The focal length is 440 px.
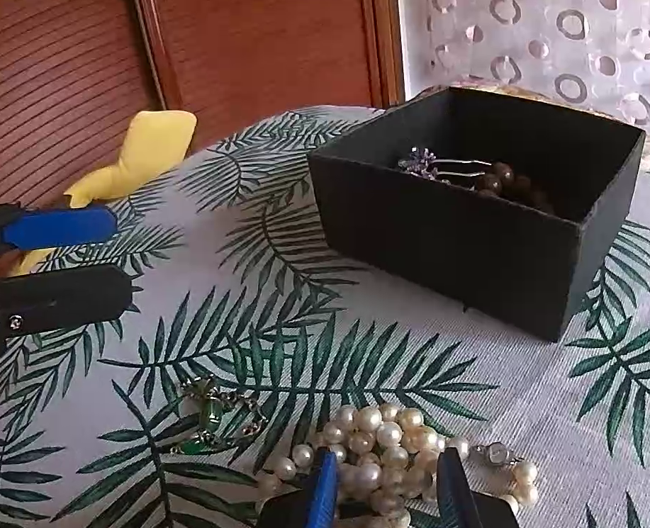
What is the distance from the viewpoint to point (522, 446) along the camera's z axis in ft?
0.40

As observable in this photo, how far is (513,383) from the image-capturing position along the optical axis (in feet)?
0.47

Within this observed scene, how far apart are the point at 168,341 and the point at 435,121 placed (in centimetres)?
19.8

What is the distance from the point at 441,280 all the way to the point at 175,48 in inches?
35.22

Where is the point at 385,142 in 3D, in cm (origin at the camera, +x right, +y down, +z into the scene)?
(3.1, -6.8, 23.3)

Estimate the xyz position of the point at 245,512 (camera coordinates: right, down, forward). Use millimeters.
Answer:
(-29, 79, 125)

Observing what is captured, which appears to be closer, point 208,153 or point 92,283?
point 92,283

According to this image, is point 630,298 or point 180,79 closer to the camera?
point 630,298

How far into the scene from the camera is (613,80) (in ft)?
5.03

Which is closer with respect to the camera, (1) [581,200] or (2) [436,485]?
(2) [436,485]

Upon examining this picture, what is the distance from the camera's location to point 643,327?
15.0 cm

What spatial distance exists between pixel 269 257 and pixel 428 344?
4.27 inches

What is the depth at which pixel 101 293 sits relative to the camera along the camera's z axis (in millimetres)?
124

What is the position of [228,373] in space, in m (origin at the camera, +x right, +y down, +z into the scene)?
(-0.041, 0.044, 0.177)

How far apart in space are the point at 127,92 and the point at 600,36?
1.83m

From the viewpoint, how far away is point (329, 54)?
1.17m

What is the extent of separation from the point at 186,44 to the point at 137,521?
0.96 m

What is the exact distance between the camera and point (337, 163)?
0.19 metres

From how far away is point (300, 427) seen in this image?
0.486 feet

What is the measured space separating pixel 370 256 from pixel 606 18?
78.64 inches

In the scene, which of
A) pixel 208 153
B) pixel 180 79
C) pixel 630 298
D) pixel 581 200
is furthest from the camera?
pixel 180 79

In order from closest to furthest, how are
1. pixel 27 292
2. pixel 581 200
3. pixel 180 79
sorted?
pixel 27 292
pixel 581 200
pixel 180 79

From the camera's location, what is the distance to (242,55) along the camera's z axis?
970 millimetres
